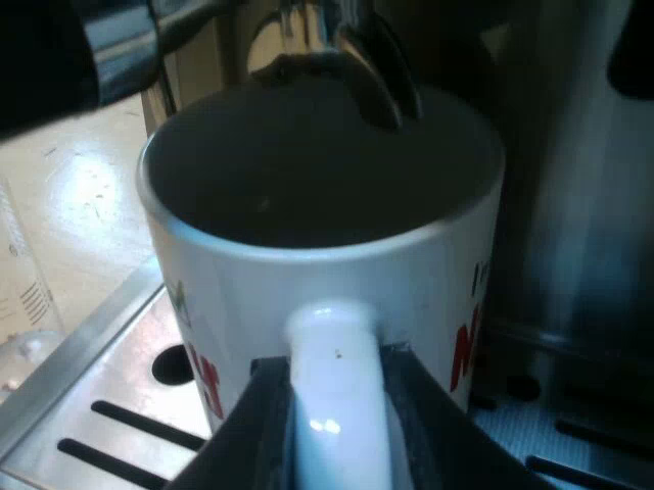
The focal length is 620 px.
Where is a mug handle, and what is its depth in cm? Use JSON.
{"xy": [337, 377], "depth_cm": 10.4}
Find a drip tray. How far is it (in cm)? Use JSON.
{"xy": [107, 415], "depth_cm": 20.3}
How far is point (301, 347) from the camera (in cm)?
11.2
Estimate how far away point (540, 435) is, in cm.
19.2
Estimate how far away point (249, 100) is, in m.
0.161
